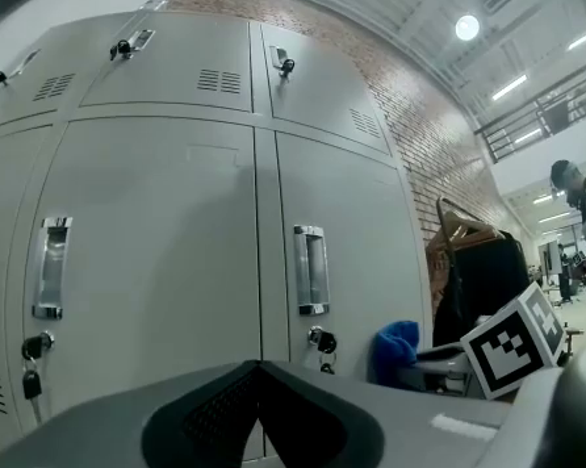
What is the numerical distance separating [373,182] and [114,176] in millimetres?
374

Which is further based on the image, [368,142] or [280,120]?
[368,142]

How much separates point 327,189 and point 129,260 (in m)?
0.260

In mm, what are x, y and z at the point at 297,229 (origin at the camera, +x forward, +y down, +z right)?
(242, -6, 6)

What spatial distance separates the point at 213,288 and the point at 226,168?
0.465ft

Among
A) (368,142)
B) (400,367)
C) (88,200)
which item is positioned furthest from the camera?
(368,142)

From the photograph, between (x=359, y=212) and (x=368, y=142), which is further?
(x=368, y=142)

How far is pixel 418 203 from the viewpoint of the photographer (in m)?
1.333

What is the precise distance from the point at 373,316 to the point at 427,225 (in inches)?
53.07

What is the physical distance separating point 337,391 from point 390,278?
0.260 meters

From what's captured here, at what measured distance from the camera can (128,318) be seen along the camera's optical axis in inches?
5.25

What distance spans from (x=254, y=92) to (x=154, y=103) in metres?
0.155

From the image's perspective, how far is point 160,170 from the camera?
0.631 ft

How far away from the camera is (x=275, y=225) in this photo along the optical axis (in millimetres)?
231

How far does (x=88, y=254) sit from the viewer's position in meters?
0.133

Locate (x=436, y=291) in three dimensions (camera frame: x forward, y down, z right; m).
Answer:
(1.042, 0.303, 0.858)

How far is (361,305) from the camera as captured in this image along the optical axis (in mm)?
251

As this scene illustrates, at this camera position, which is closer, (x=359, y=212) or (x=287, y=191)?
(x=287, y=191)

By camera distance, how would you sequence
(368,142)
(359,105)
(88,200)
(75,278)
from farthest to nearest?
(359,105)
(368,142)
(88,200)
(75,278)

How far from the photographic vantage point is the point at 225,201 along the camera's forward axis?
0.214 meters

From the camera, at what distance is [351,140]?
13.99 inches

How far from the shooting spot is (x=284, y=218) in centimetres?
23.9

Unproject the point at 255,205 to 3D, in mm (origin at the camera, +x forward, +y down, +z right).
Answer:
(228, -33, -43)
